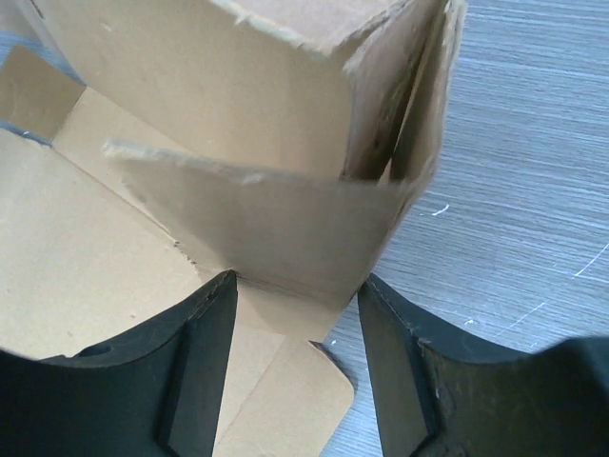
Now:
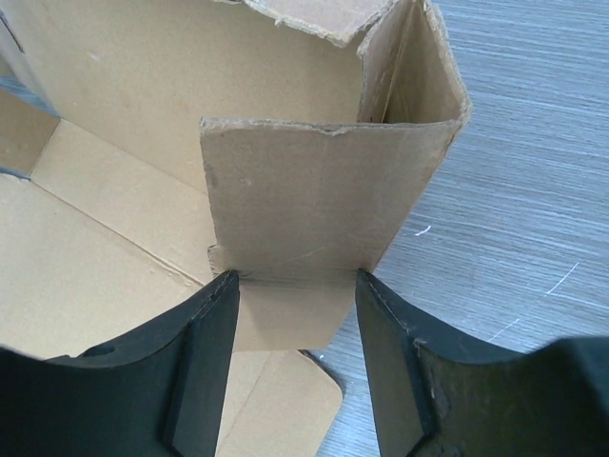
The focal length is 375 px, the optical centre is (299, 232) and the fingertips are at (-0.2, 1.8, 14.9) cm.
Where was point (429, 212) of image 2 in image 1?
[447, 191]
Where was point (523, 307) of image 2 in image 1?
[549, 291]
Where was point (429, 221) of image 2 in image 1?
[447, 200]
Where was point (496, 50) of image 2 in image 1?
[520, 17]
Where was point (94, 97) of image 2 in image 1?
[113, 68]
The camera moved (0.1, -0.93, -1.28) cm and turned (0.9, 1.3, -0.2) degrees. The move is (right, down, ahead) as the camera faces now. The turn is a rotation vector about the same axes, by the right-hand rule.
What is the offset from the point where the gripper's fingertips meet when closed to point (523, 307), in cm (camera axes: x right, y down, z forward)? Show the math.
Same point in image 1: (549, 291)
Lens distortion: small
Corrected for the turn = (549, 291) rotated by (-0.9, -1.3, 0.2) degrees = (537, 297)
Disparity in x = 537 − 523 = 14 px
Pixels from centre = 537 − 299 = 238 px
Depth = (focal length × move right − pixels from centre × move ahead) / disparity = (375 × 0.1 − 238 × (-1.28)) / 14 = (37.5 − (-304.64)) / 14 = 342.14 / 14 = 24.4 cm
Right of the camera ≈ 14.8 cm
Down from the camera ≈ 4.9 cm
Offset = (right, down, depth) − fingertips = (14.8, 4.9, 24.4) − (-0.2, 1.8, 14.9) = (15.0, 3.1, 9.5) cm
Is that point where the fingertips would close? no
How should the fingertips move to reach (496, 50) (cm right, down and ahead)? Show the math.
Same point in image 1: (520, 17)
Lens distortion: small
Corrected for the turn = (520, 17) rotated by (-0.9, -1.3, 0.2) degrees = (508, 28)
Disparity in y = 28 − 50 = -22 px
Pixels from centre = 28 − 232 = -204 px
Depth = (focal length × move down − pixels from centre × move ahead) / disparity = (375 × (-0.93) − (-204) × (-1.28)) / (-22) = (-348.75 − 261.12) / (-22) = -609.87 / (-22) = 27.7 cm
Right of the camera ≈ 14.7 cm
Down from the camera ≈ -13.6 cm
Offset = (right, down, depth) − fingertips = (14.7, -13.6, 27.7) − (-0.2, 1.8, 14.9) = (14.9, -15.4, 12.8) cm
Is that point where the fingertips would close? no
